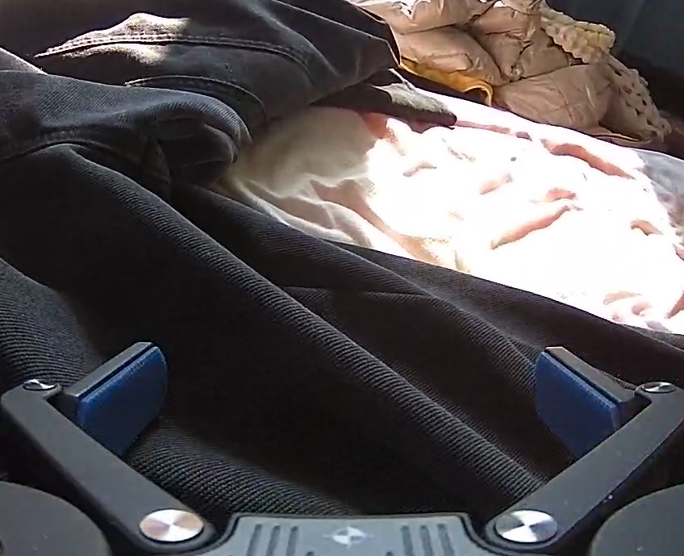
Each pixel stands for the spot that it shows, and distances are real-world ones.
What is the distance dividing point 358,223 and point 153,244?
0.601 ft

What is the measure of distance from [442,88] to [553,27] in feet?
1.01

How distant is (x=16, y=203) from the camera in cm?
19.3

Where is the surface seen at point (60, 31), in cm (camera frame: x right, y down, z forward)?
(-18.8, -15.7, 34.3)

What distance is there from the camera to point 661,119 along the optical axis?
1.48 meters

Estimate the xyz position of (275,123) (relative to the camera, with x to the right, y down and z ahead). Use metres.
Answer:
(-0.045, -0.104, 0.399)

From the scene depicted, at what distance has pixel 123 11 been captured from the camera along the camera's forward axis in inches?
14.22

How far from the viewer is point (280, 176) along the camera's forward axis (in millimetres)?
365

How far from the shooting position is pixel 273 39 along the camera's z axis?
0.38 m

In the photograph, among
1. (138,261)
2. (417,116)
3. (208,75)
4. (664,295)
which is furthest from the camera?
(417,116)

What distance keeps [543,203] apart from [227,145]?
11.74 inches

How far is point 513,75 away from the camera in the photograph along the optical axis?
120.7cm

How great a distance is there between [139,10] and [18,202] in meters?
0.23

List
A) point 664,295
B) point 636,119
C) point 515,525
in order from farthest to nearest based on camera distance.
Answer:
point 636,119 > point 664,295 > point 515,525

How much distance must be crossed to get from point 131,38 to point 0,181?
189 millimetres

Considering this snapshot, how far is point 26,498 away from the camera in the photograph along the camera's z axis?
6.4 cm

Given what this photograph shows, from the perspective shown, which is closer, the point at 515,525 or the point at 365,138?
the point at 515,525

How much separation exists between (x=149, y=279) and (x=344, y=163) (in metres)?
0.25

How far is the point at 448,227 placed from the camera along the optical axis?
0.40 m

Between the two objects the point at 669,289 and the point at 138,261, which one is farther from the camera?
the point at 669,289

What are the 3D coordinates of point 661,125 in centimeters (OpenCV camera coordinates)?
(83.8, -38.0, 139.0)

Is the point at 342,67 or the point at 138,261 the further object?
the point at 342,67

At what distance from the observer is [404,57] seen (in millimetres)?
1176
